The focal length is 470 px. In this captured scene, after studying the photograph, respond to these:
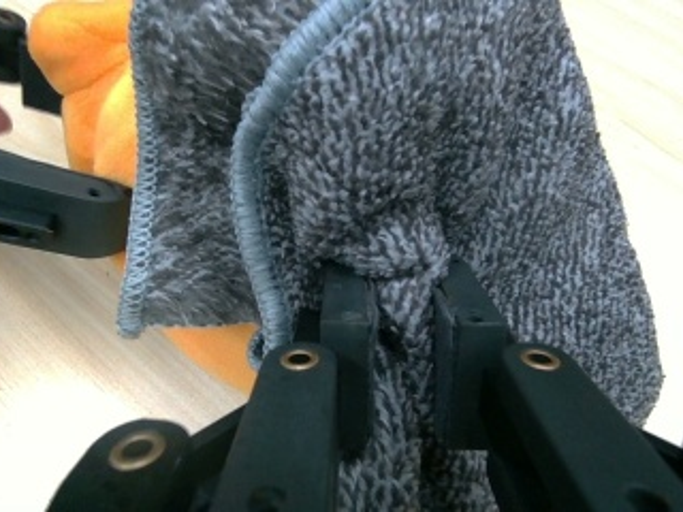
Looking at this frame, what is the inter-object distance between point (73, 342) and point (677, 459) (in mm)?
207

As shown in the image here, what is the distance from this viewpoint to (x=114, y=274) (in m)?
0.208

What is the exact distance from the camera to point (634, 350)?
11.3cm

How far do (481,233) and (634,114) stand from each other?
0.209 m

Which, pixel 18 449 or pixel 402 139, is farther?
pixel 18 449

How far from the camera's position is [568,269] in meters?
0.108

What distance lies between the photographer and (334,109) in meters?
0.075

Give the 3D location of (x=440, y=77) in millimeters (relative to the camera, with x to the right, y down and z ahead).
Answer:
(17, -30, 78)

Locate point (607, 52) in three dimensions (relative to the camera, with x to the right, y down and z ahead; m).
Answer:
(0.156, -0.120, 0.267)

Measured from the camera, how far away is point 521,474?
0.063 meters

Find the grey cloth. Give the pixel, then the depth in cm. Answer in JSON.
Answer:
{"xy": [455, 139], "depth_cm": 8.5}

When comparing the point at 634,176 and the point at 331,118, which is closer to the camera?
the point at 331,118

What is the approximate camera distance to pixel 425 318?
84 millimetres

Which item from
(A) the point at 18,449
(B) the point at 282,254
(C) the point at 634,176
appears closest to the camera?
(B) the point at 282,254

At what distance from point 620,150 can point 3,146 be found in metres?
0.317

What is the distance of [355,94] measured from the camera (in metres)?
0.075

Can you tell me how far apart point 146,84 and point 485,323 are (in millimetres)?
74

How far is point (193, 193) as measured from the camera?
9.5 cm
